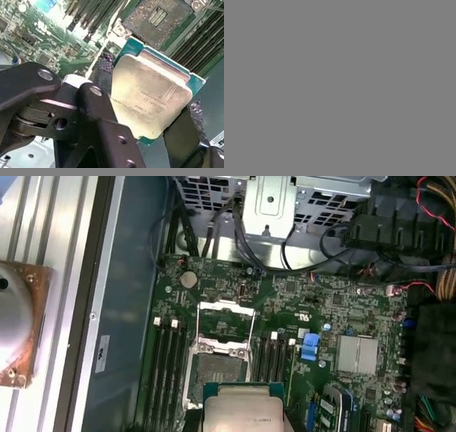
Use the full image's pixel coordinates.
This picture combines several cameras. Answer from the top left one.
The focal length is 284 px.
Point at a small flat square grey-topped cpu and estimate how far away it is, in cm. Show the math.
Position in the image: (150, 93)
Opposite edges: (112, 70), (178, 114)
Size in pixels = √((178 − 112)² + (114 − 70)²) = 79 px
Actual size ≈ 4.2 cm
Depth = focal length × actual size ÷ size in pixels = 284 × 4.2 ÷ 79 = 15.1 cm
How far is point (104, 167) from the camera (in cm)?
7.7
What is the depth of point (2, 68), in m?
0.33
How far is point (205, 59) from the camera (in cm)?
32.6
